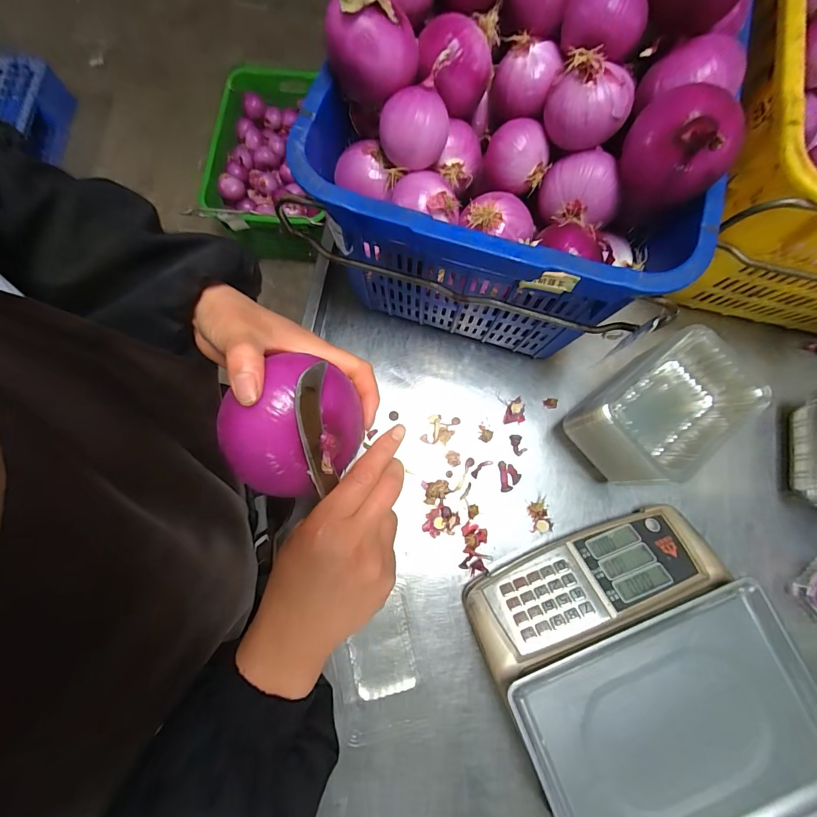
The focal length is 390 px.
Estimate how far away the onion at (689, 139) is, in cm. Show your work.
Edges: (681, 86), (681, 204)
Physical span ≈ 11.2 cm
Span in pixels = 204 - 86 = 118 px
Distance from the camera = focal length · physical span / span in pixels = 390 · 11.2 / 118 = 37.0 cm
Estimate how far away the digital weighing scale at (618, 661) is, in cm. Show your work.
Edges: (487, 666), (806, 666)
Physical span ≈ 41.3 cm
Span in pixels = 806 - 487 = 319 px
Distance from the camera = focal length · physical span / span in pixels = 390 · 41.3 / 319 = 50.5 cm
